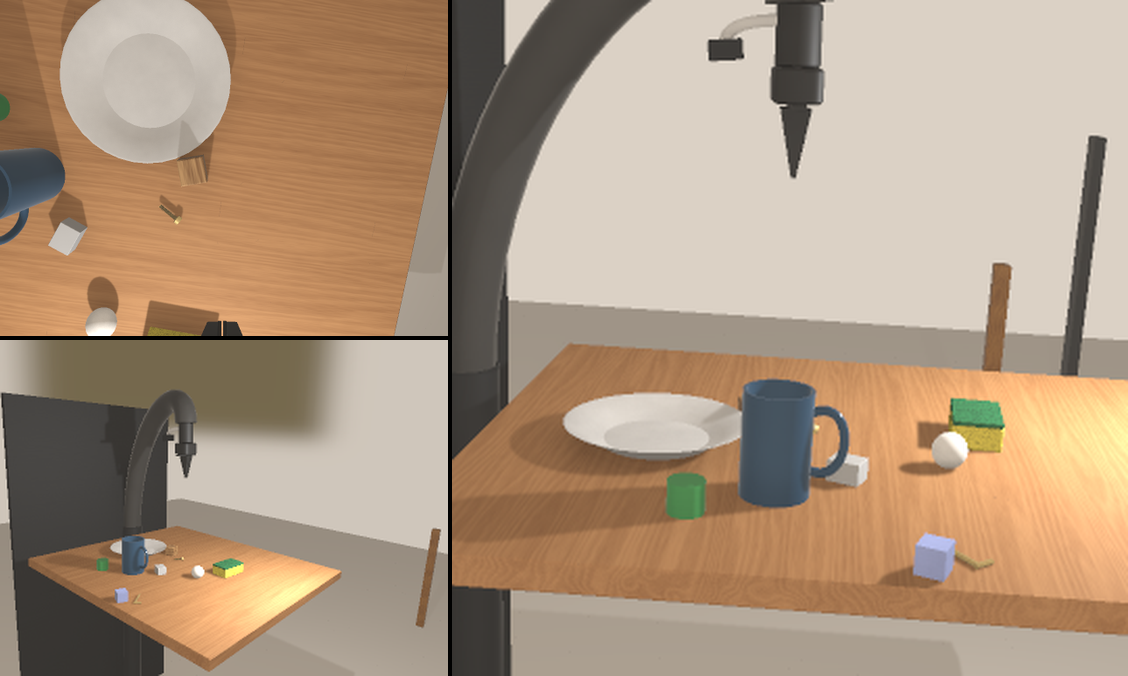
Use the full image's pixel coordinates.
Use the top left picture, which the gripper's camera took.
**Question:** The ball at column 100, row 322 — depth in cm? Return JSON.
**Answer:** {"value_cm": 40.5}

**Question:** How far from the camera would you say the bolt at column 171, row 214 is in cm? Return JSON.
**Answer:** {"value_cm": 42.0}

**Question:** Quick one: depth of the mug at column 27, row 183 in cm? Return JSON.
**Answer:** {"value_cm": 33.4}

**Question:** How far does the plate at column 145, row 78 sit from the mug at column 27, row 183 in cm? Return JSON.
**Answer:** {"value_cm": 18.4}

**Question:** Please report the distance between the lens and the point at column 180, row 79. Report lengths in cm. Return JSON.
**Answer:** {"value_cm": 40.4}

